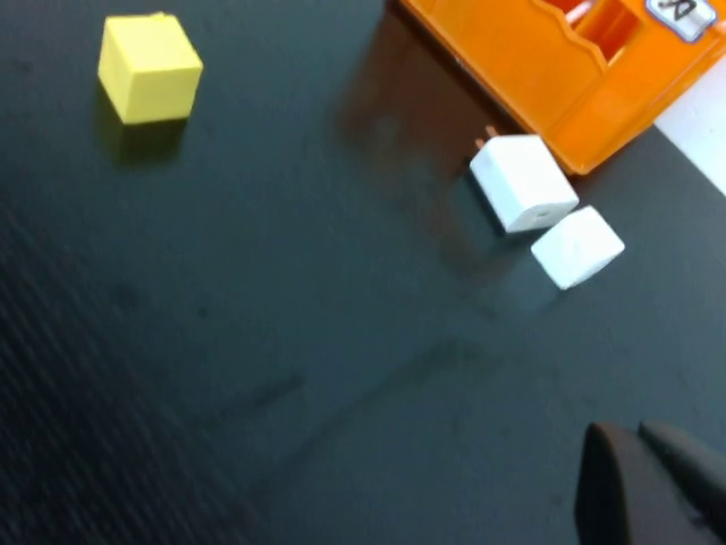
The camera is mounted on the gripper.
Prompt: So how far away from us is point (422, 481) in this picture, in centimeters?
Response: 31.0 cm, roughly.

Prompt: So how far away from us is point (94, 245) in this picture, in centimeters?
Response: About 30.5 cm from the camera.

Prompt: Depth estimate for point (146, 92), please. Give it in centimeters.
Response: Estimated at 33.5 cm.

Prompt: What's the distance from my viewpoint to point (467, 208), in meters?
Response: Depth: 0.423 m.

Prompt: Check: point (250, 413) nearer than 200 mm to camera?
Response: Nope.

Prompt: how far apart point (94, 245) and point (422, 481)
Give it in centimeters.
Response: roughly 17.9 cm

